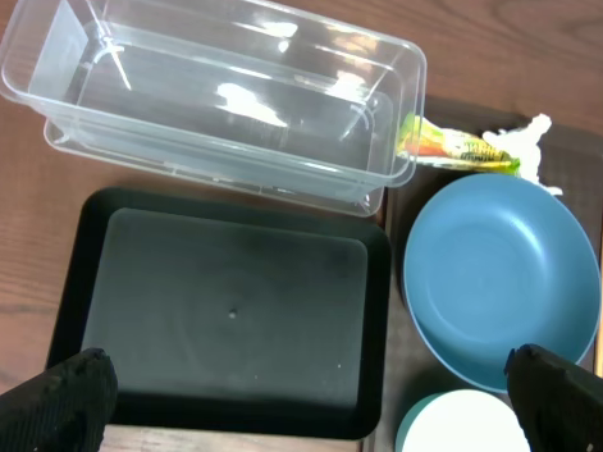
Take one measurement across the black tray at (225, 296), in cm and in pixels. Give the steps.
Actual span: about 28.7 cm
Opposite edges: (63, 299), (384, 341)
Apparent span = sqrt((384 - 63)^2 + (341 - 299)^2) = 324 px
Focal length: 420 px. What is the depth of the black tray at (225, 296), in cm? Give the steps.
Depth = focal length * actual span / apparent span = 420 * 28.7 / 324 = 37.2 cm
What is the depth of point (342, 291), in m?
0.40
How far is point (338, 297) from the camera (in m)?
0.40
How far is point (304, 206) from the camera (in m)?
0.41
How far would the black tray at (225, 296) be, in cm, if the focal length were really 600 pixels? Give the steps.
Depth = focal length * actual span / apparent span = 600 * 28.7 / 324 = 53.1 cm
